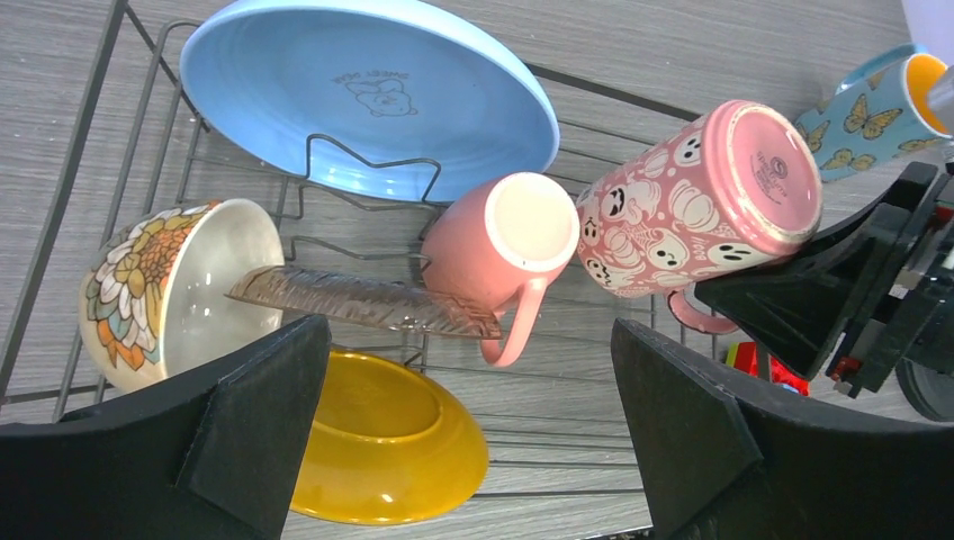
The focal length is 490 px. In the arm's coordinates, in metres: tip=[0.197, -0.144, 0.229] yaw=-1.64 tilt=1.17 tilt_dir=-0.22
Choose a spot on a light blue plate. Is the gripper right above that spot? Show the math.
Light blue plate: at (379, 73)
Where the gripper would land: (382, 367)
Offset right in the image ≈ -0.021 m
Offset up in the image ≈ 0.147 m
Image right, in the arm's axes = (cos(yaw), sin(yaw)) = (cos(-1.64), sin(-1.64)) = (-0.069, -0.998)
Image up, in the arm's axes = (-sin(yaw), cos(yaw)) = (0.998, -0.069)
Move = offset right × image right + offset up × image up = -0.021 × (-0.069, -0.998) + 0.147 × (0.998, -0.069) = (0.148, 0.011) m
New position = tip + move = (0.197, -0.144) + (0.148, 0.011) = (0.345, -0.133) m
Length of the move = √(0.148² + 0.011²) = 0.148 m
Lined up (within 0.02 m)? 0.148 ≥ 0.02, so no
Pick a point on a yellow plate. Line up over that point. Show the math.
Yellow plate: at (395, 461)
Where the gripper would land: (382, 367)
Offset right in the image ≈ -0.003 m
Offset up in the image ≈ -0.046 m
Image right, in the arm's axes = (cos(yaw), sin(yaw)) = (cos(-1.64), sin(-1.64)) = (-0.069, -0.998)
Image up, in the arm's axes = (-sin(yaw), cos(yaw)) = (0.998, -0.069)
Move = offset right × image right + offset up × image up = -0.003 × (-0.069, -0.998) + (-0.046) × (0.998, -0.069) = (-0.046, 0.006) m
New position = tip + move = (0.197, -0.144) + (-0.046, 0.006) = (0.151, -0.138) m
Length of the move = √((-0.046)² + 0.006²) = 0.046 m
Lined up to begin with (within 0.02 m)? 0.046 ≥ 0.02, so no
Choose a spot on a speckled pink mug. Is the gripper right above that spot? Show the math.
Speckled pink mug: at (703, 210)
Where the gripper would land: (382, 367)
Offset right in the image ≈ 0.133 m
Offset up in the image ≈ 0.070 m
Image right, in the arm's axes = (cos(yaw), sin(yaw)) = (cos(-1.64), sin(-1.64)) = (-0.069, -0.998)
Image up, in the arm's axes = (-sin(yaw), cos(yaw)) = (0.998, -0.069)
Move = offset right × image right + offset up × image up = 0.133 × (-0.069, -0.998) + 0.070 × (0.998, -0.069) = (0.061, -0.138) m
New position = tip + move = (0.197, -0.144) + (0.061, -0.138) = (0.258, -0.282) m
Length of the move = √(0.061² + (-0.138)²) = 0.151 m
Lined up (within 0.02 m)? 0.151 ≥ 0.02, so no
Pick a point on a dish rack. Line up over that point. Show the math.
Dish rack: at (561, 450)
Where the gripper would land: (382, 367)
Offset right in the image ≈ 0.151 m
Offset up in the image ≈ -0.056 m
Image right, in the arm's axes = (cos(yaw), sin(yaw)) = (cos(-1.64), sin(-1.64)) = (-0.069, -0.998)
Image up, in the arm's axes = (-sin(yaw), cos(yaw)) = (0.998, -0.069)
Move = offset right × image right + offset up × image up = 0.151 × (-0.069, -0.998) + (-0.056) × (0.998, -0.069) = (-0.066, -0.147) m
New position = tip + move = (0.197, -0.144) + (-0.066, -0.147) = (0.131, -0.291) m
Length of the move = √((-0.066)² + (-0.147)²) = 0.161 m
Lined up to begin with (within 0.02 m)? 0.161 ≥ 0.02, so no
